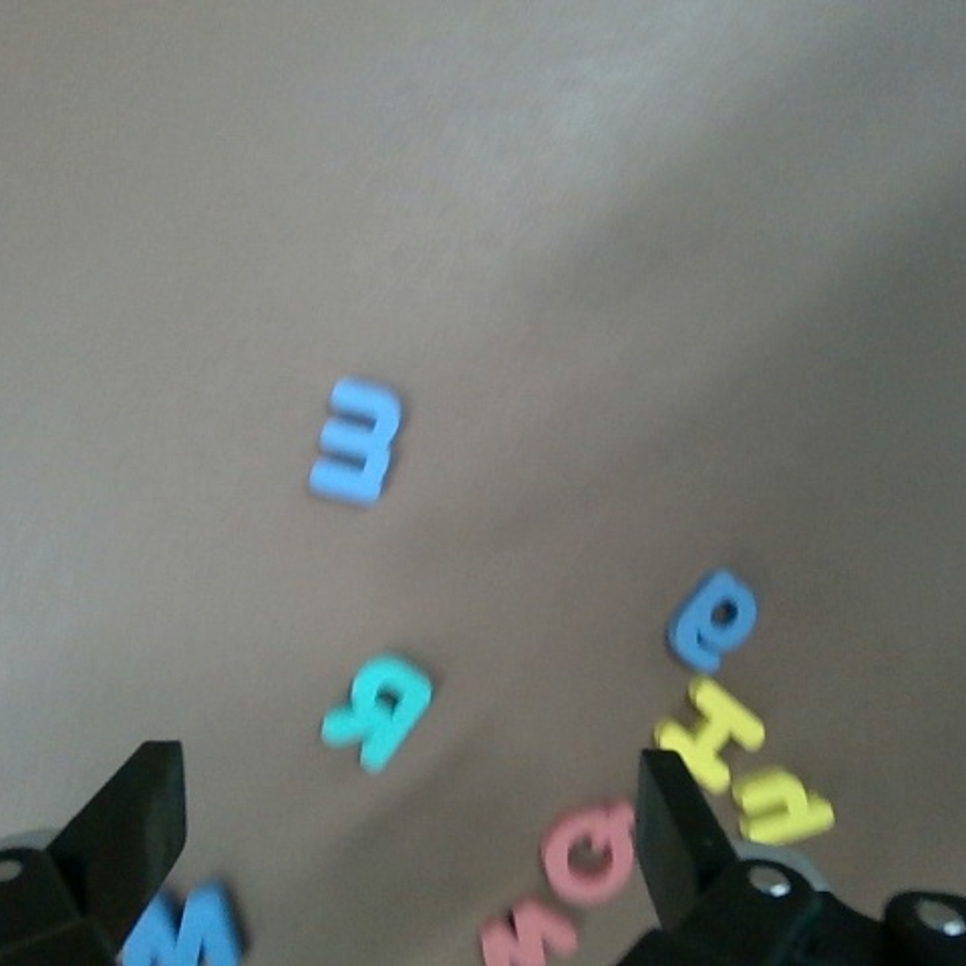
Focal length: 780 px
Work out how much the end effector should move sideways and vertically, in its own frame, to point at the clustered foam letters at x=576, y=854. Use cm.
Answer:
right by 5.3 cm, down by 8.2 cm
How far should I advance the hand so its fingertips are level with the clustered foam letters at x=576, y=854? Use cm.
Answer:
11.6 cm
